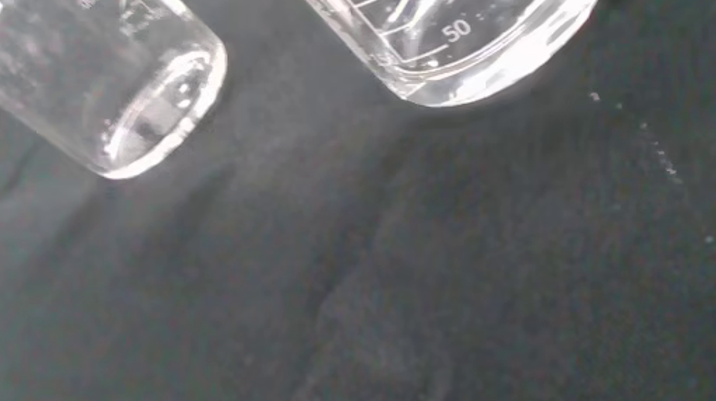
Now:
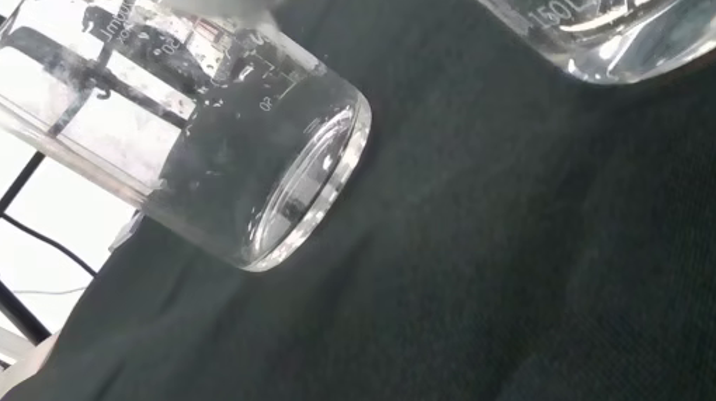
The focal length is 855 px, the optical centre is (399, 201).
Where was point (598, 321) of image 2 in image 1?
[390, 262]
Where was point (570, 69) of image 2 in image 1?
[391, 88]
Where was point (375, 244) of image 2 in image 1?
[230, 178]
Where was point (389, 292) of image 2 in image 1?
[243, 218]
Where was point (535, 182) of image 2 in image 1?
[359, 160]
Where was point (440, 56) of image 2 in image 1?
[290, 28]
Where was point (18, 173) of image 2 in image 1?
out of view
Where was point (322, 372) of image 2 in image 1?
[184, 270]
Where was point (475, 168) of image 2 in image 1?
[315, 137]
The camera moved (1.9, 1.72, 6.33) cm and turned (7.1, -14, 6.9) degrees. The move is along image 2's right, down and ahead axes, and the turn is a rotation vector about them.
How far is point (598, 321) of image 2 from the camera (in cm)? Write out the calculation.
Same point in image 1: (390, 262)
Lens distortion: small
Corrected for the turn = (390, 262) rotated by (-7.1, 14, -6.9) degrees = (619, 361)
Parallax in y = 361 - 321 = 40 px
Pixels from centre = 361 - 201 = 160 px
Depth = (focal length · move down - pixels from centre · move ahead) / parallax = (855 · 1.72 - 160 · 6.33) / 40 = (1470.6 - 1012.8) / 40 = 457.8 / 40 = 11.4 cm
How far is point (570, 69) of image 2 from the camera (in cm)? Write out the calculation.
Same point in image 1: (391, 88)
Lens distortion: small
Corrected for the turn = (391, 88) rotated by (-7.1, 14, -6.9) degrees = (595, 182)
Parallax in y = 182 - 69 = 113 px
Pixels from centre = 182 - 201 = -19 px
Depth = (focal length · move down - pixels from centre · move ahead) / parallax = (855 · 1.72 - (-19) · 6.33) / 113 = (1470.6 - (-120.27)) / 113 = 1590.87 / 113 = 14.1 cm
